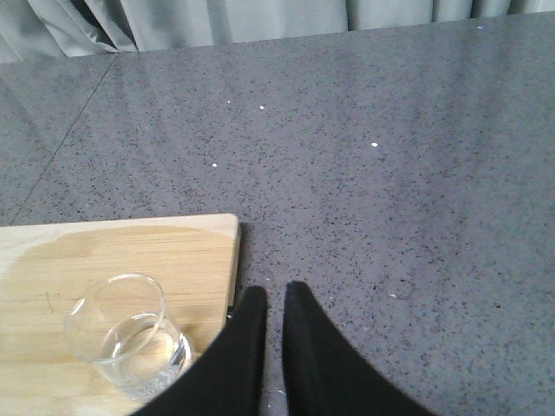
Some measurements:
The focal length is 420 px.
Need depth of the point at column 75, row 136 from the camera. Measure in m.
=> about 0.470 m
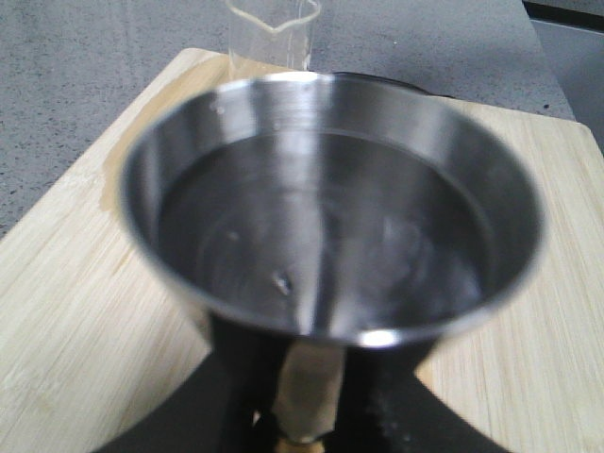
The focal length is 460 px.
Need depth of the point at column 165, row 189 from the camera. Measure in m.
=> about 0.098 m
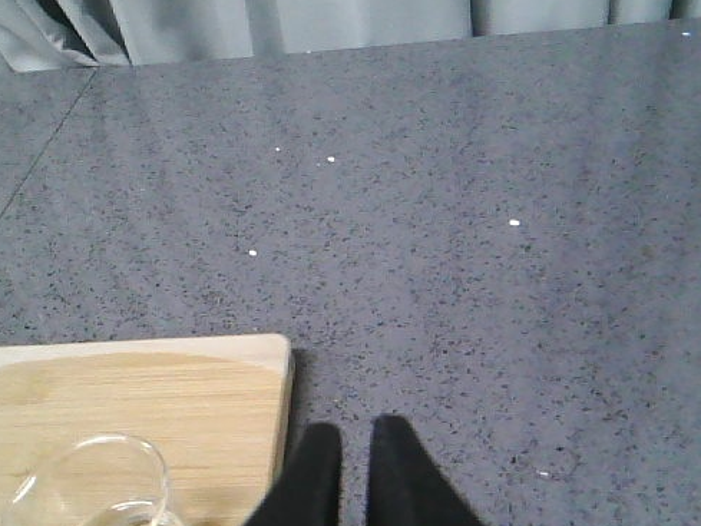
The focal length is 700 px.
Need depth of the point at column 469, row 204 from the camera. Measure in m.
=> about 0.422 m
